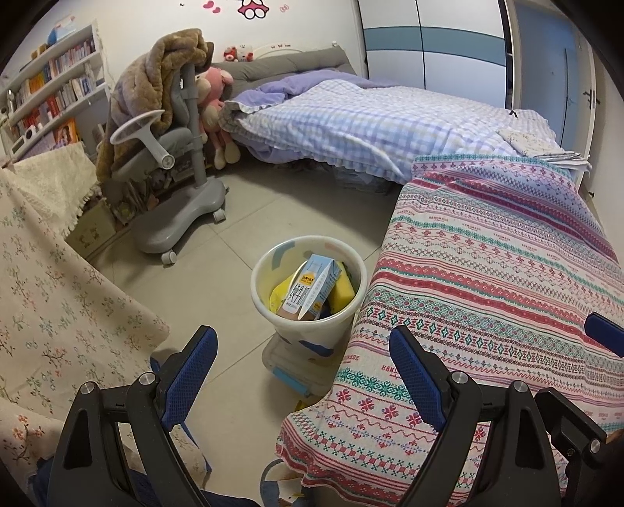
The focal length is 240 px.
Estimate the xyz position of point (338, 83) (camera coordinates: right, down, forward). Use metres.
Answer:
(0.185, -0.998, 1.045)

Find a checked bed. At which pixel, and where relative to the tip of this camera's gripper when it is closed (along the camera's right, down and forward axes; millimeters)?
[370,124], offset (191, -439, 469)

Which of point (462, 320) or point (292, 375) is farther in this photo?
point (292, 375)

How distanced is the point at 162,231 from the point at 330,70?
145.9 centimetres

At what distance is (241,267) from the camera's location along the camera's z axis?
776 millimetres

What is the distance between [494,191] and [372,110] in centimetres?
45.7

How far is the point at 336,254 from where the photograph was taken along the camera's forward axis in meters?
0.393

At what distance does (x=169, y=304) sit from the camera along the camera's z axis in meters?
0.704

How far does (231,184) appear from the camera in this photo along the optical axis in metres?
1.247

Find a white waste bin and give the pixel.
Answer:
(261, 288)

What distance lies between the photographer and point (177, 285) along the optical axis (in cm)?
75.9

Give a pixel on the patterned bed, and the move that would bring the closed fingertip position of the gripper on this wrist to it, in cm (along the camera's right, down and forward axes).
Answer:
[507, 280], offset (29.3, -0.9, 12.3)

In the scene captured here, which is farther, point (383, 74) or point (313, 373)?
point (383, 74)

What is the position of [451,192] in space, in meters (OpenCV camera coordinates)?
(0.306, -0.148, 0.417)

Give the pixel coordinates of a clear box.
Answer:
(300, 369)

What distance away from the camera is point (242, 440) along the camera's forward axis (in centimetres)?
40.4

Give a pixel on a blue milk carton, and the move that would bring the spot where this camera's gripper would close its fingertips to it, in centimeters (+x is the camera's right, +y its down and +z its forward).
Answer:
(312, 288), offset (1.0, 0.1, 19.7)

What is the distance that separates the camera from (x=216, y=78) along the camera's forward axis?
3.234 ft

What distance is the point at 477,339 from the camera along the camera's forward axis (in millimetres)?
212

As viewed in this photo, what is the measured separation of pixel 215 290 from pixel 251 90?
1129 millimetres

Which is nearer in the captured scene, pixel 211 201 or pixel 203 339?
pixel 203 339

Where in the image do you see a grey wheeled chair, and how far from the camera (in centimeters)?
(183,211), 89.2 centimeters

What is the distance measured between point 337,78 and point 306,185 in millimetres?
824
